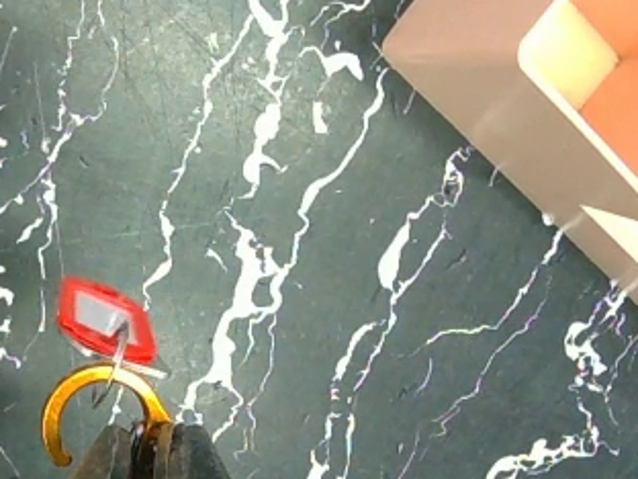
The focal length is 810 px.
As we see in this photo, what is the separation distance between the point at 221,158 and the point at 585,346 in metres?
0.189

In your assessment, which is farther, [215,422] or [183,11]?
[215,422]

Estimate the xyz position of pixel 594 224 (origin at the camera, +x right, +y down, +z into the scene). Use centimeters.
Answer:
(9.9, -0.4, 31.4)

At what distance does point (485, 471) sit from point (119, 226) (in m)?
0.204

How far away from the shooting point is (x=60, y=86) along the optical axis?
0.888 ft

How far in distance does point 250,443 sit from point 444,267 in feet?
0.352

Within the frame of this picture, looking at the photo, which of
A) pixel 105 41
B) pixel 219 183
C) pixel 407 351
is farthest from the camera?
pixel 407 351

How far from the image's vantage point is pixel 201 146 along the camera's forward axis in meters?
0.293

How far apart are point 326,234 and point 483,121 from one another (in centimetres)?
6.9

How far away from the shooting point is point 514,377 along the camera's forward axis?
14.39 inches

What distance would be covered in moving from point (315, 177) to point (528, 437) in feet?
0.535

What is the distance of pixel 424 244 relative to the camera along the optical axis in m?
0.334

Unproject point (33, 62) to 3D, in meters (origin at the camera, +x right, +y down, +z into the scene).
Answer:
(-0.095, -0.059, 0.266)

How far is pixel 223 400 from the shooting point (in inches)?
12.56

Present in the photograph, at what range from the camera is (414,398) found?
350 millimetres

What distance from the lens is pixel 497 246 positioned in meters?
0.346

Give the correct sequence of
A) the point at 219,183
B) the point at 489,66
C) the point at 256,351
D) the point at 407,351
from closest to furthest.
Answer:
the point at 489,66 < the point at 219,183 < the point at 256,351 < the point at 407,351

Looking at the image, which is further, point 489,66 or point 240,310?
point 240,310

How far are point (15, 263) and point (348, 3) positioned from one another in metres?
0.150

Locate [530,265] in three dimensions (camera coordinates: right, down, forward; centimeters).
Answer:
(8.7, 1.2, 35.4)

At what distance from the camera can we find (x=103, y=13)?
27.1 centimetres

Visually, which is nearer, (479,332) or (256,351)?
(256,351)

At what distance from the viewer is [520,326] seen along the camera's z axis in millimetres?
360
